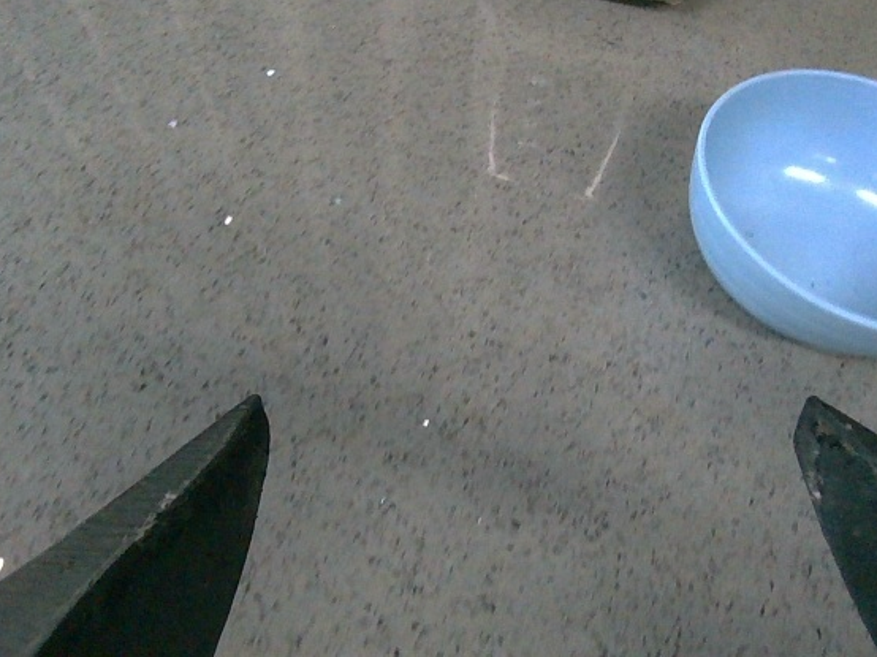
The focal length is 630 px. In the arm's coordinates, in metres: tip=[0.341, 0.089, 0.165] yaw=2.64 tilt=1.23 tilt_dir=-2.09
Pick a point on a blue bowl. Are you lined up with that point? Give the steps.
Blue bowl: pixel (831, 190)
Where the gripper would land if lowered straight down: (465, 613)
Error right in the image ≈ 0.173 m
Error up in the image ≈ 0.180 m
Image right, in the arm's axes = (cos(yaw), sin(yaw)) = (cos(2.64), sin(2.64)) = (-0.877, 0.481)
Image up, in the arm's axes = (-sin(yaw), cos(yaw)) = (-0.481, -0.877)
Move = error right * image right + error up * image up = 0.173 * (-0.877, 0.481) + 0.180 * (-0.481, -0.877) = (-0.238, -0.075) m
Goal = tip + move = (0.341, 0.089) + (-0.238, -0.075) = (0.103, 0.014) m
Distance to move = sqrt((-0.238)^2 + (-0.075)^2) = 0.250 m
Lined up (within 0.02 m)? 0.250 >= 0.02, so no
